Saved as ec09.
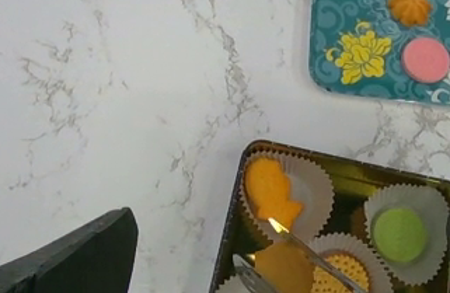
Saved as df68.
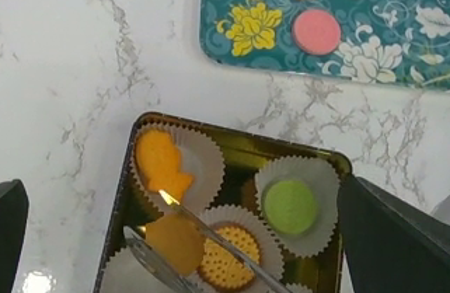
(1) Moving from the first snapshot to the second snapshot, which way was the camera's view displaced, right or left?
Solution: Right
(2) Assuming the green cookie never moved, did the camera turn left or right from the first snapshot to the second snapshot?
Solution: Right
